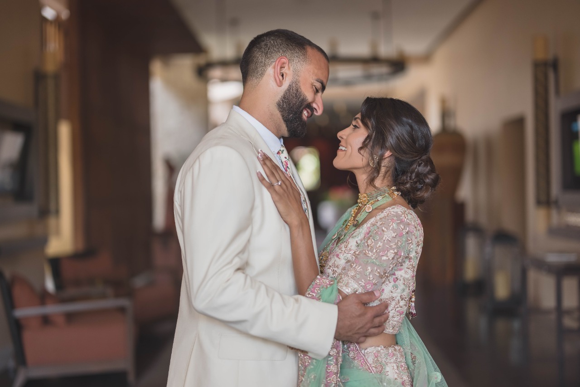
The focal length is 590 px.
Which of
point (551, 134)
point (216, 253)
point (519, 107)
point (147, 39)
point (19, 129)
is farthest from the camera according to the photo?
point (147, 39)

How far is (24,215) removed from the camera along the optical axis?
207 inches

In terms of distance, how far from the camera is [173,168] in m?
10.2

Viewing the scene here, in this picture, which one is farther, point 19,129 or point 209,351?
point 19,129

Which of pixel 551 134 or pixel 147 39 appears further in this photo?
pixel 147 39

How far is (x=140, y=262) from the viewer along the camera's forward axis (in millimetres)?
8781

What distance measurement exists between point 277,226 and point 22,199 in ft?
14.4

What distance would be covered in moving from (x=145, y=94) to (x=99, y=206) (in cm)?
277

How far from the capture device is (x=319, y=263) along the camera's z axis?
2090 millimetres

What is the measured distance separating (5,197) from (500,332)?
477 cm

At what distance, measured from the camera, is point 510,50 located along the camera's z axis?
24.9 feet

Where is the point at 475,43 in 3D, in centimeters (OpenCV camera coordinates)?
(289, -234, 926)

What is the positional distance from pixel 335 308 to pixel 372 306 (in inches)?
9.1

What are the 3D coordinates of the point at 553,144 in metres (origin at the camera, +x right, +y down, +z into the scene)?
(2.67, -0.50, 5.99)

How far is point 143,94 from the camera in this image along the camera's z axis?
9.05 metres

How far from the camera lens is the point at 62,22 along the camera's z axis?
23.2 feet

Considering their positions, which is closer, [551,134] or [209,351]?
[209,351]

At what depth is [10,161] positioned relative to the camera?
5137mm

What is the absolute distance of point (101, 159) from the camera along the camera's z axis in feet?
23.2

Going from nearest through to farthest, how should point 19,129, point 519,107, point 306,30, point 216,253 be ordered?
point 216,253
point 19,129
point 519,107
point 306,30

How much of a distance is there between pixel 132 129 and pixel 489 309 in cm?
533

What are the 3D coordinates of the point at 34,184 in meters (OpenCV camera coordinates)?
(-2.35, -0.08, 5.46)

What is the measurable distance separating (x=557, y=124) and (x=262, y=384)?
479cm
